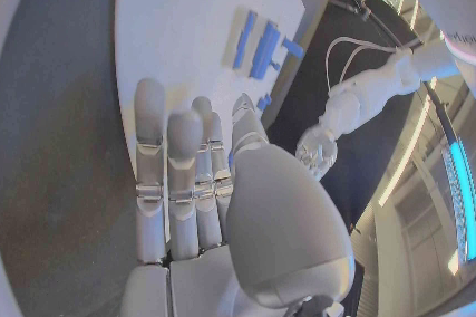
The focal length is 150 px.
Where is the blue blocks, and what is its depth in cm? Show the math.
Position in the image: (264, 51)
Opposite edges: (255, 78), (274, 25)
Span in the image = √((274 - 255)² + (78 - 25)²) = 56 px
Real span ≈ 6.1 cm
Distance = focal length × real span / span in the image = 150 × 6.1 / 56 = 16.3 cm
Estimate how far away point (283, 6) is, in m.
0.199
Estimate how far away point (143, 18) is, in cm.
6.0
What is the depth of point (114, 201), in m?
0.106
